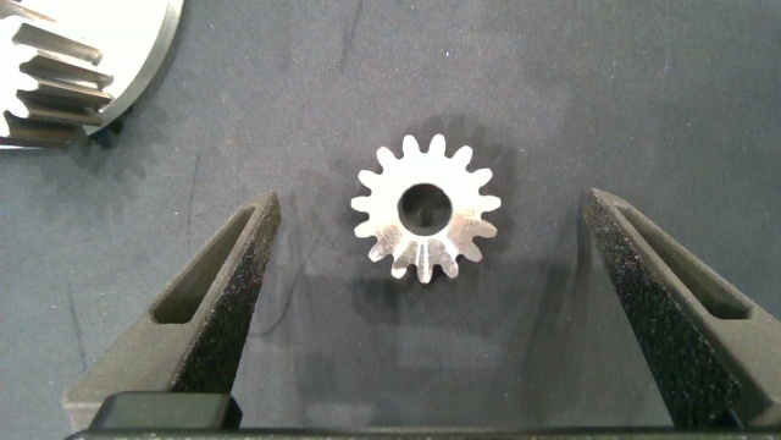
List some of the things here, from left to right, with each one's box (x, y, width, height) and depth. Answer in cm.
1. large metal gear: [0, 0, 183, 149]; 11.7 cm
2. small silver gear: [0, 0, 113, 147]; 11.1 cm
3. large metal gear: [351, 134, 149, 150]; 13.3 cm

